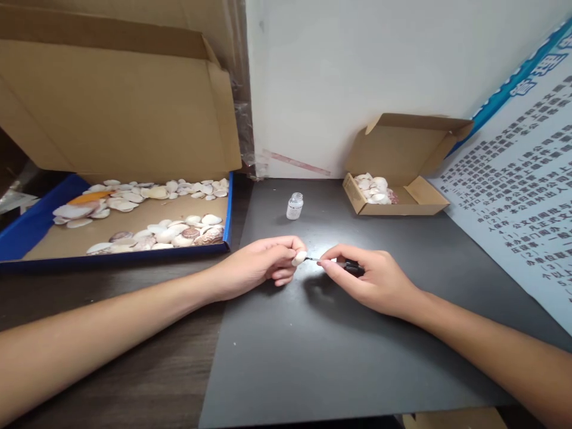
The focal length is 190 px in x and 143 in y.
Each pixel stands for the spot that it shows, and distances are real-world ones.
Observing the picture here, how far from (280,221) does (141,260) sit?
208 millimetres

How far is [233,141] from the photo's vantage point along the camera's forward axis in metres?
0.32

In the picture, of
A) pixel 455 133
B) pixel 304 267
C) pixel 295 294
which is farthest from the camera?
pixel 455 133

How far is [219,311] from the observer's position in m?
0.22

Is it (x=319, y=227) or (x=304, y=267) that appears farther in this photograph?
(x=319, y=227)

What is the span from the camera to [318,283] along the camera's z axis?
250 millimetres

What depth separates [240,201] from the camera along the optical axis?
362mm

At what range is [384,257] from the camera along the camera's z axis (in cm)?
19.7

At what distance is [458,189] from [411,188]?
0.286 feet

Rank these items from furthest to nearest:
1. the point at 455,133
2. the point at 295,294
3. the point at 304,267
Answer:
the point at 455,133 > the point at 304,267 > the point at 295,294

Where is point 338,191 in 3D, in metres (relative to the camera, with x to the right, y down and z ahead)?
(0.119, -0.070, 0.421)

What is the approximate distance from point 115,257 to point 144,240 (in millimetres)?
43

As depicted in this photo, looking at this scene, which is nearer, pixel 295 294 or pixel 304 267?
pixel 295 294

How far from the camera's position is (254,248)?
0.21 m

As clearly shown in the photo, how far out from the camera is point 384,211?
0.34m

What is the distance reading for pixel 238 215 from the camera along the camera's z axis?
0.34 m

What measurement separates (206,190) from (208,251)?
0.555ft

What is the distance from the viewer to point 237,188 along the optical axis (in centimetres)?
38.8

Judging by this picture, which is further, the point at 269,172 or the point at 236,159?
the point at 269,172

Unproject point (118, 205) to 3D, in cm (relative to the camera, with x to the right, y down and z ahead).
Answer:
(-27.6, -2.0, 32.4)

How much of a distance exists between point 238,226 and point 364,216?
0.24 m

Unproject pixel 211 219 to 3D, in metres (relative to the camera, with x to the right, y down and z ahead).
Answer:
(-0.125, 0.011, 0.321)

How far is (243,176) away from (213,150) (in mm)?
95
